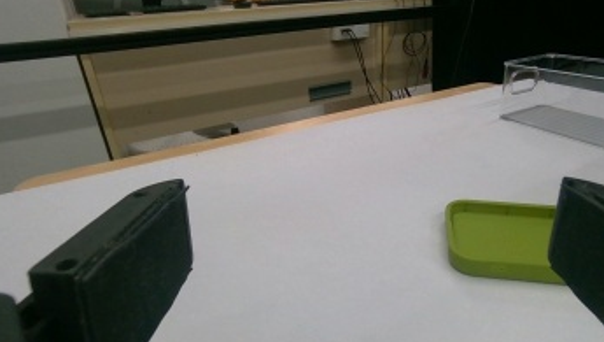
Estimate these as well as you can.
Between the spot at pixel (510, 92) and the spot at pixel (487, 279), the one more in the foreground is the spot at pixel (487, 279).
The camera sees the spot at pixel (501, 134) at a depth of 445 millimeters.
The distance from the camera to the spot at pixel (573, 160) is 364 millimeters.
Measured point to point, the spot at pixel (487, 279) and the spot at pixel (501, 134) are 275 millimeters apart.
